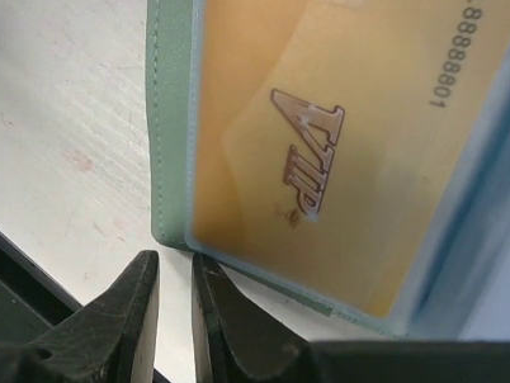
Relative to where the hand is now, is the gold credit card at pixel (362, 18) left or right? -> right
